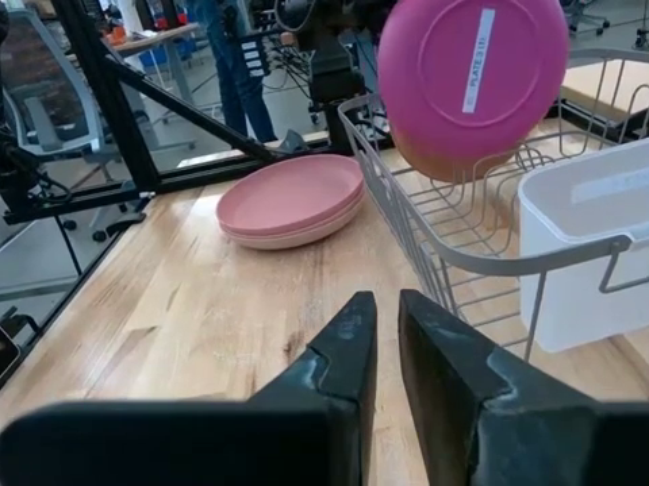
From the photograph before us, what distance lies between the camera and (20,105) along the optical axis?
7.563 feet

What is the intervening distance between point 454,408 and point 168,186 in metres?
0.800

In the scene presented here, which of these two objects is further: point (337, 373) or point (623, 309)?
point (623, 309)

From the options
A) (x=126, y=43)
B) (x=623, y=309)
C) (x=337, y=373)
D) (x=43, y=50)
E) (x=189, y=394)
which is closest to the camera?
(x=337, y=373)

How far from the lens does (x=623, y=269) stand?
205 mm

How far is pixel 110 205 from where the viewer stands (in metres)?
0.819

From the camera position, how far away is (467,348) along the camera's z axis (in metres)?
0.072

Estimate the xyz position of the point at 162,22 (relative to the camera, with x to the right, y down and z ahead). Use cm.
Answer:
(-136.2, -187.0, 371.3)

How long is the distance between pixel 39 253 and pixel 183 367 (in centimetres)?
265.4

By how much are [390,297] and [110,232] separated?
500 millimetres

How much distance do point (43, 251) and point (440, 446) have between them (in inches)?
117.69

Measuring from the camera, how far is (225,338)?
0.418m

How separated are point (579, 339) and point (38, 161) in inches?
35.82

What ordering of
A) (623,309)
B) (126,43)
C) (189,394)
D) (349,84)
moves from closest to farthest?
(623,309), (189,394), (349,84), (126,43)

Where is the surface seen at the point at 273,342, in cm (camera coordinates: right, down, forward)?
(-4.5, 8.9, 39.7)

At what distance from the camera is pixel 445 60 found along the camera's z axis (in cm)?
40.5

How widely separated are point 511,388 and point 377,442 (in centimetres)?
25.5

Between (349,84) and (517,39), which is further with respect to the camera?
(349,84)

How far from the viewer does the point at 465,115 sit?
42.4cm

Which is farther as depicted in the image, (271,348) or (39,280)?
(39,280)

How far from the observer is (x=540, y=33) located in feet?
1.277

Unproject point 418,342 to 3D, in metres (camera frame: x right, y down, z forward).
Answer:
(0.019, 0.020, 0.087)

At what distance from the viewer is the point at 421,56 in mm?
402
